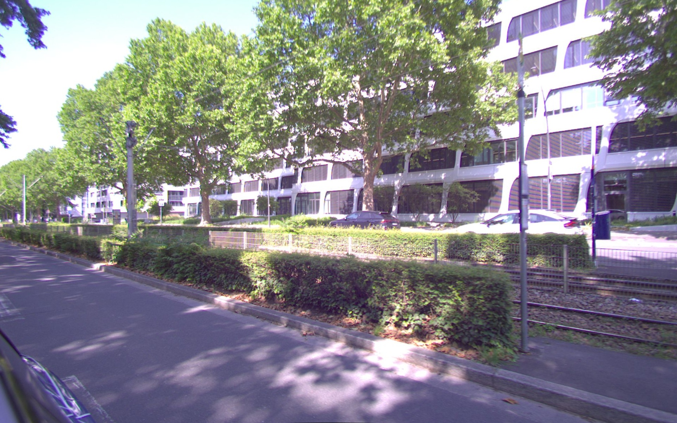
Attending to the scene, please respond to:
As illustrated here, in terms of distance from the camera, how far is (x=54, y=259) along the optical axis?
14.6 meters

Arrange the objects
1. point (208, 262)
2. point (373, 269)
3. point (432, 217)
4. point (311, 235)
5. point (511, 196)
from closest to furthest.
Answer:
point (208, 262) → point (373, 269) → point (311, 235) → point (511, 196) → point (432, 217)

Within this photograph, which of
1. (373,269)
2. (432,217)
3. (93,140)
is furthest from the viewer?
(93,140)

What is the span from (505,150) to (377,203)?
12.5m

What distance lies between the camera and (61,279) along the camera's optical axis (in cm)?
919

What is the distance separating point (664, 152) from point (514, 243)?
24.2 metres

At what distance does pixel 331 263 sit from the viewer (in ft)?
37.5

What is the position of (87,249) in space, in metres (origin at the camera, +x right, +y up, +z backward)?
(-9.35, -1.46, -13.37)

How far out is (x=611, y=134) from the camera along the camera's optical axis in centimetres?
2703

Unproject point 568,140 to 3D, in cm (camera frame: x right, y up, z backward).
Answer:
(1922, 554, -2876)

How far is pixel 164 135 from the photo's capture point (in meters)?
41.1

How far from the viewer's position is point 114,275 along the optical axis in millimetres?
9788

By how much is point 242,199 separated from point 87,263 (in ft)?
193

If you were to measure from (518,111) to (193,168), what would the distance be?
155ft

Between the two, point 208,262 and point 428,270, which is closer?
point 208,262

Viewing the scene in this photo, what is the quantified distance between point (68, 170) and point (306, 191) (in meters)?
38.0

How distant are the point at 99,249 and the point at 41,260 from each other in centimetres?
430

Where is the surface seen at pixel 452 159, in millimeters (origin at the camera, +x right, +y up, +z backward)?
(11951, 4911, -35156)

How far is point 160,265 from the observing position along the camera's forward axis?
8683mm

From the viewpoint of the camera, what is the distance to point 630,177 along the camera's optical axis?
26.2m

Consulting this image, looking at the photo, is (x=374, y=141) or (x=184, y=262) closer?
(x=184, y=262)

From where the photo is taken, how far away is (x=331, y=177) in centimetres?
4657

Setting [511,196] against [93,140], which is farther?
[93,140]
